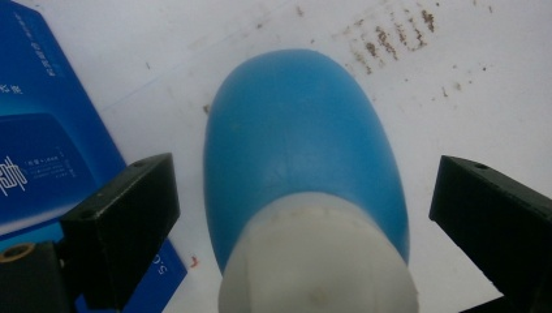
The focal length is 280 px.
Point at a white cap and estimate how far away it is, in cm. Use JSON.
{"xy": [315, 262], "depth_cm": 4.2}
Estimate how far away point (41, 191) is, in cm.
15.6
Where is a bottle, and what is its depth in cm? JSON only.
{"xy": [307, 219], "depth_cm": 4.7}
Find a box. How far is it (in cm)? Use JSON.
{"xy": [60, 157], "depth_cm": 17.7}
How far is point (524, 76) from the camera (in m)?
0.210
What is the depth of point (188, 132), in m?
0.231
